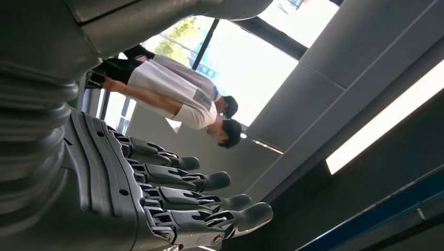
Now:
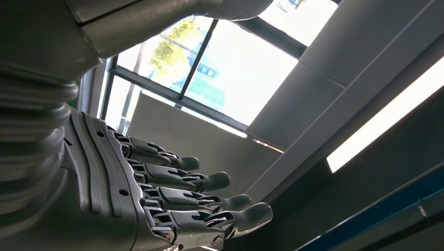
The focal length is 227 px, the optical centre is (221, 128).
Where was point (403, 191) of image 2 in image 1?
[402, 193]
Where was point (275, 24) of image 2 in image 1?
[275, 25]
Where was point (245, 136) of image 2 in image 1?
[245, 136]
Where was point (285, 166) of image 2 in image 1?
[285, 166]
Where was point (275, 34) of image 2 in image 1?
[275, 35]
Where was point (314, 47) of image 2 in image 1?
[315, 48]
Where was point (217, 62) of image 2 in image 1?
[217, 62]
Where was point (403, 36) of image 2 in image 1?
[403, 38]
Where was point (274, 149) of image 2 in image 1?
[273, 150]
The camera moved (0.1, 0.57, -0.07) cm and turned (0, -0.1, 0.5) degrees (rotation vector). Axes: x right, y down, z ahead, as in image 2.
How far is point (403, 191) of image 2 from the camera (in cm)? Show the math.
Match in image 1: (402, 193)
Lens distortion: small
Corrected for the turn = (402, 193) rotated by (0, 0.1, -0.5) degrees = (403, 192)
Shift in y = 192 - 191 = 1 px, too small to triangulate
Estimated depth: about 125.4 cm
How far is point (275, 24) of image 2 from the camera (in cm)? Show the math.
Match in image 1: (275, 25)
Lens distortion: small
Corrected for the turn = (275, 25) rotated by (0, 0.1, -0.5) degrees = (275, 24)
Shift in x = 275 - 275 = 0 px, too small to triangulate
Estimated depth: about 239.7 cm
